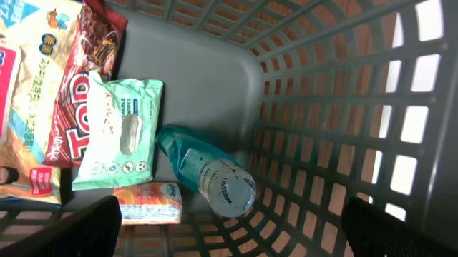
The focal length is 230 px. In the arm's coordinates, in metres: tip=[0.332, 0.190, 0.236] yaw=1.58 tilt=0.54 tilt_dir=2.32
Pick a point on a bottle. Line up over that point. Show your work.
Bottle: pixel (209, 171)
Spot straight below the gripper: (171, 150)
Gap right in the picture ≈ 0.013 m
Gap up in the picture ≈ -0.002 m
Picture right, in the arm's axes = (cos(yaw), sin(yaw)) = (cos(1.58), sin(1.58)) = (-0.009, 1.000)
Picture up, in the arm's axes = (-sin(yaw), cos(yaw)) = (-1.000, -0.009)
Move = gap right × picture right + gap up × picture up = 0.013 × (-0.009, 1.000) + (-0.002) × (-1.000, -0.009) = (0.002, 0.013) m
Goal = tip + move = (0.332, 0.190) + (0.002, 0.013) = (0.334, 0.203) m
Length of the move = √(0.002² + 0.013²) = 0.013 m
Already lined up (within 0.02 m)? 0.013 < 0.02, so yes
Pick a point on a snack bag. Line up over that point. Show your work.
Snack bag: pixel (124, 99)
Spot straight below the gripper: (171, 150)
Gap right in the picture ≈ -0.040 m
Gap up in the picture ≈ 0.048 m
Picture right, in the arm's axes = (cos(yaw), sin(yaw)) = (cos(1.58), sin(1.58)) = (-0.009, 1.000)
Picture up, in the arm's axes = (-sin(yaw), cos(yaw)) = (-1.000, -0.009)
Move = gap right × picture right + gap up × picture up = -0.040 × (-0.009, 1.000) + 0.048 × (-1.000, -0.009) = (-0.048, -0.040) m
Goal = tip + move = (0.332, 0.190) + (-0.048, -0.040) = (0.284, 0.150) m
Length of the move = √((-0.048)² + (-0.040)²) = 0.062 m
Already lined up (within 0.02 m)? 0.062 ≥ 0.02, so no
